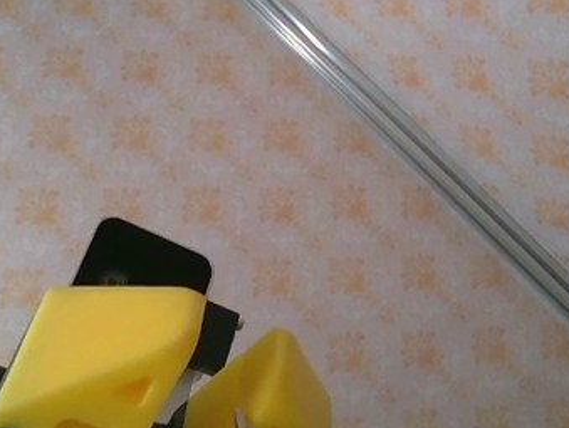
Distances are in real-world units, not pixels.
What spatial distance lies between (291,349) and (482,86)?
2.239ft

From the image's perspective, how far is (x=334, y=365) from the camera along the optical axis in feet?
2.511

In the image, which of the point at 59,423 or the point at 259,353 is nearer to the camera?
the point at 59,423

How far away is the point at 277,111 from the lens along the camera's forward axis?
0.859m

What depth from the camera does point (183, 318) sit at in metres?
0.114

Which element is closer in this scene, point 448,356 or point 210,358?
point 210,358

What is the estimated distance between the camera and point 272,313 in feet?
2.526

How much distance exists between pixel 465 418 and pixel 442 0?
1.567 ft

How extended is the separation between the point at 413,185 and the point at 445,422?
29.9 cm

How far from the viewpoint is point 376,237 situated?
0.832 metres

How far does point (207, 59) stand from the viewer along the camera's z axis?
861mm

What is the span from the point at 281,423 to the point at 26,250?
2.235ft

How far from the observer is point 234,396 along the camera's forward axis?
138 mm

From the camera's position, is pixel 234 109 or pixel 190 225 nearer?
pixel 190 225

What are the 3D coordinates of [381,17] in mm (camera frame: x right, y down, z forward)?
(115, -232, 788)

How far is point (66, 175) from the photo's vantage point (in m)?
0.768

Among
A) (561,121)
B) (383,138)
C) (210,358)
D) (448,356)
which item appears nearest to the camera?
(210,358)

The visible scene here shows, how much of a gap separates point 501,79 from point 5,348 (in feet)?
1.990

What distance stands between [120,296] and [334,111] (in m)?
0.776

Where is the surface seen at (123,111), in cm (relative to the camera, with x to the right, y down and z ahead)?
(-20.0, -12.7, 81.1)

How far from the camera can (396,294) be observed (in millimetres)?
812

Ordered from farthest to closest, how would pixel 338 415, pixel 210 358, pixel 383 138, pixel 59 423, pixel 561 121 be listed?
pixel 383 138, pixel 338 415, pixel 561 121, pixel 210 358, pixel 59 423

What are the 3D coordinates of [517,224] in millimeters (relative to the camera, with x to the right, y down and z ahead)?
(298, 13, 849)
